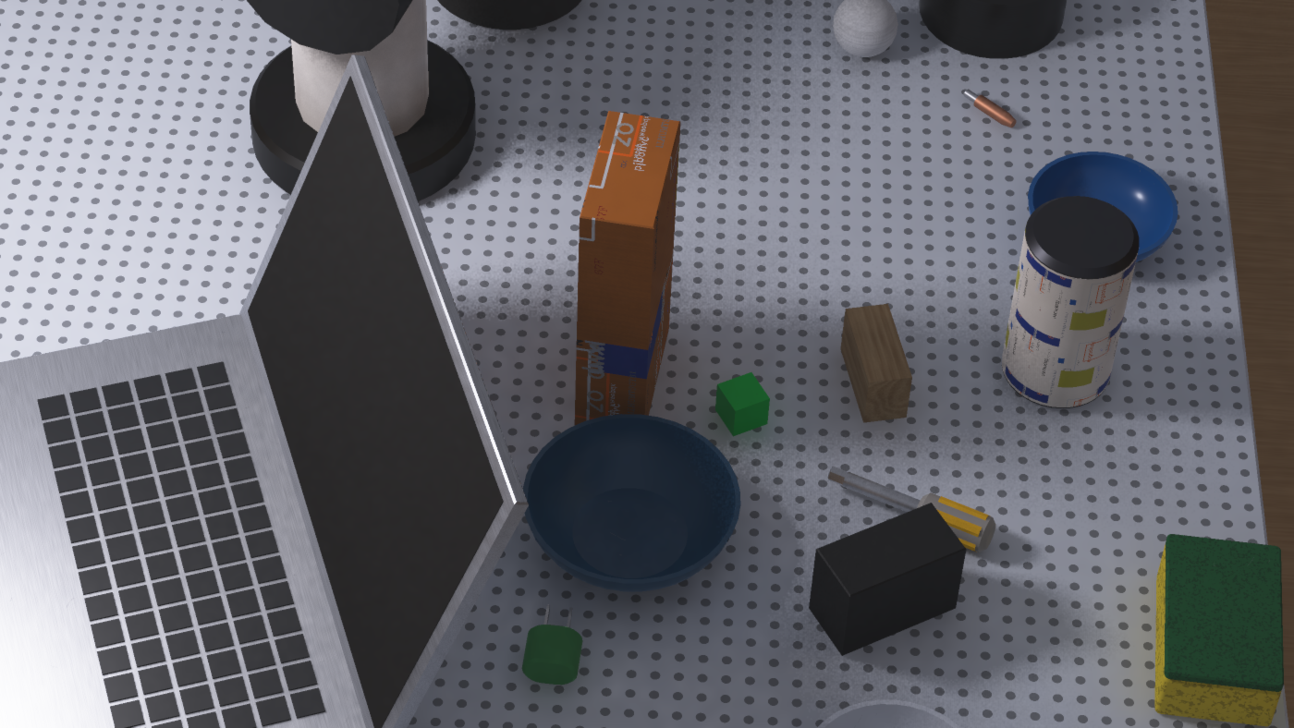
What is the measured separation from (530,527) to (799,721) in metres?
0.19

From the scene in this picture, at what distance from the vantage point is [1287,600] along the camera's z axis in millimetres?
2657

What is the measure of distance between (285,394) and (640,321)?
0.21 meters

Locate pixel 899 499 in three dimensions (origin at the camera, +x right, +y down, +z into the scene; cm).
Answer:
(14.6, 7.8, 175.2)

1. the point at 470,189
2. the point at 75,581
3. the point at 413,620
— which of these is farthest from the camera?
the point at 470,189

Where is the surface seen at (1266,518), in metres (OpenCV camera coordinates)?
(0.555, 0.139, 2.718)

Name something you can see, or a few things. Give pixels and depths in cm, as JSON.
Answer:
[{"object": "can", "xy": [1069, 301], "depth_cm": 174.9}, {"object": "block", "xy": [875, 363], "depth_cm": 179.4}]

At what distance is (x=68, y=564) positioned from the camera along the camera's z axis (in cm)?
170.6

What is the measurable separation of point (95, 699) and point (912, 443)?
500 millimetres

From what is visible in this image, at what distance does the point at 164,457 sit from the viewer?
175.8 centimetres

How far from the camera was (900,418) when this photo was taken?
1814mm

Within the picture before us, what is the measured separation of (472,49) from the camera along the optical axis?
2.02 m

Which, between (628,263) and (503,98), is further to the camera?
(503,98)

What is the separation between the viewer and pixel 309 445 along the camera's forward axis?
173.0cm

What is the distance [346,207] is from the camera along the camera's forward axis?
170.4 centimetres

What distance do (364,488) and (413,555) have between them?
0.249ft

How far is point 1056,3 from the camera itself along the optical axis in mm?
2013

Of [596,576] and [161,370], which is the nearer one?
[596,576]
